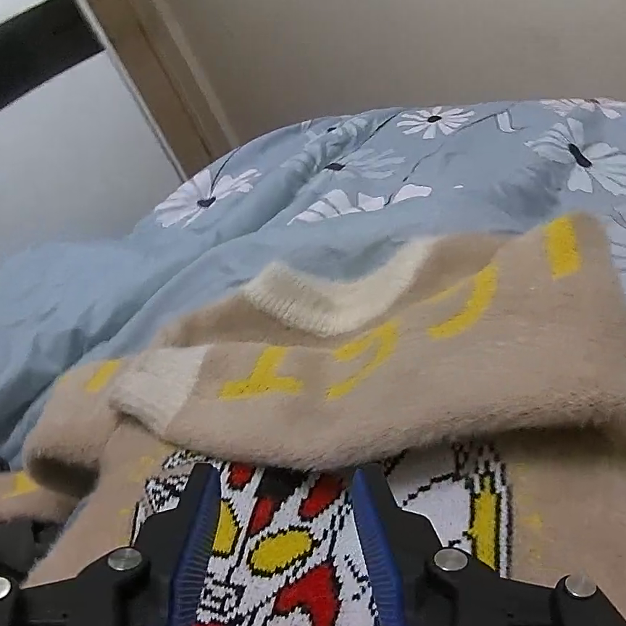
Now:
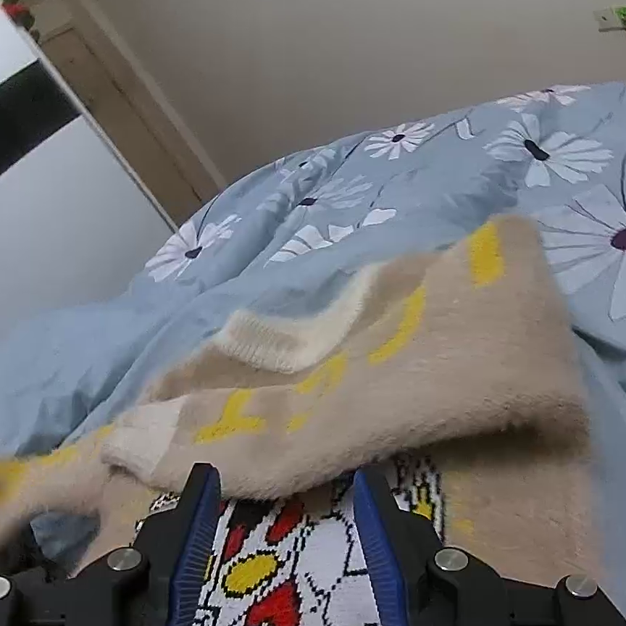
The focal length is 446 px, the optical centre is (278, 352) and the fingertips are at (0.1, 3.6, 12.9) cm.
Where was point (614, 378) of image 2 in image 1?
out of view
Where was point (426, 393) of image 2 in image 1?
[506, 377]
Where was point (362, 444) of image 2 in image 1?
[433, 422]
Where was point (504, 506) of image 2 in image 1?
[572, 504]
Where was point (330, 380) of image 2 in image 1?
[378, 350]
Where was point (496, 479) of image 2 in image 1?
[563, 475]
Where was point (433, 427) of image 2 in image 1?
[515, 414]
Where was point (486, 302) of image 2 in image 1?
[566, 294]
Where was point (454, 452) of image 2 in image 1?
[521, 443]
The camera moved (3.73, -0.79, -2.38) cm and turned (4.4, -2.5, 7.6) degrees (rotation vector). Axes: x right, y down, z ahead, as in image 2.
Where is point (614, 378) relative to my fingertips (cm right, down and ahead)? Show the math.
In image 1: out of view, so can't triangulate
Depth ≈ 21.0 cm
Right of the camera ≈ 20.1 cm
Down from the camera ≈ 1.5 cm
From the fingertips = (right, down, depth) - fingertips = (20.1, 1.5, 21.0) - (0.1, 3.6, 12.9) = (20.0, -2.1, 8.1) cm
Would the fingertips close on that exact spot? no
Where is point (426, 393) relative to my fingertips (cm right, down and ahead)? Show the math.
In image 1: (506, 377)
Lens distortion: too large to triangulate
Depth ≈ 18.3 cm
Right of the camera ≈ 6.3 cm
Down from the camera ≈ 1.7 cm
From the fingertips = (right, down, depth) - fingertips = (6.3, 1.7, 18.3) - (0.1, 3.6, 12.9) = (6.2, -1.9, 5.4) cm
Would the fingertips close on that exact spot? no
